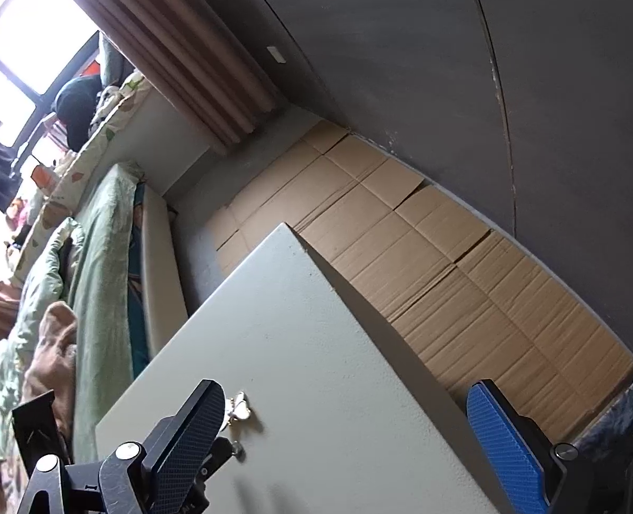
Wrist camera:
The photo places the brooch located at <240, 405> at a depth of 10 inches.
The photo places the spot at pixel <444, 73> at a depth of 17 inches.
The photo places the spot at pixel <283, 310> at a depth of 11 inches.
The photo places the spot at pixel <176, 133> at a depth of 58 inches.
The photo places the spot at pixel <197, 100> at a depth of 51 inches.
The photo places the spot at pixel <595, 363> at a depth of 16 inches.
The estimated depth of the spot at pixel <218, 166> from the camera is 63 inches.
